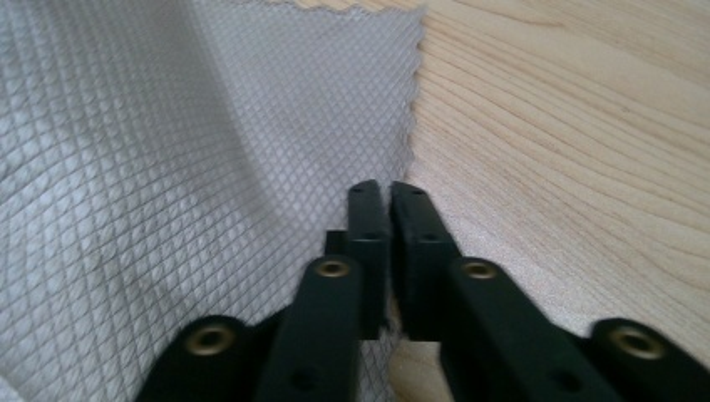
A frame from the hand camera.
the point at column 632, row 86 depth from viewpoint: 13 centimeters
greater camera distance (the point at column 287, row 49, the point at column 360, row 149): the point at column 287, row 49
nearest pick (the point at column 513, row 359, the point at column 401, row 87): the point at column 513, row 359
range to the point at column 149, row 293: 8 centimeters
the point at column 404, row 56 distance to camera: 13 centimeters
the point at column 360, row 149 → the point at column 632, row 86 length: 11 centimeters
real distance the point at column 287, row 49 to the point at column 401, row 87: 4 centimeters
